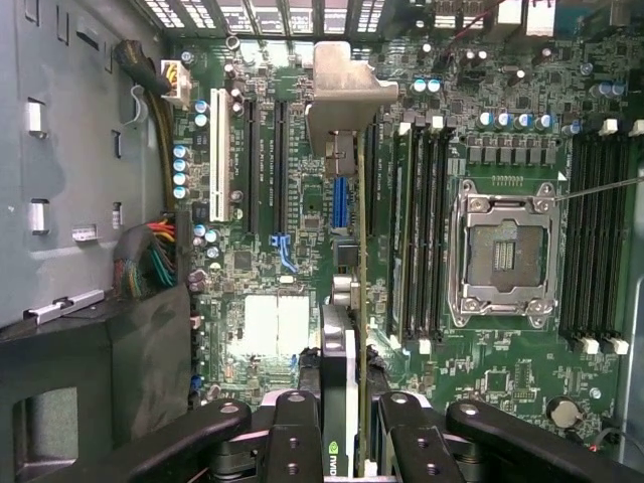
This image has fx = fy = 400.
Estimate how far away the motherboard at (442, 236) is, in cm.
27.9
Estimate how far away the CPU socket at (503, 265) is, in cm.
27.9
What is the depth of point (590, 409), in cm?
28.7
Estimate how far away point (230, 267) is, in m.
0.277
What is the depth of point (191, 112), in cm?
26.7
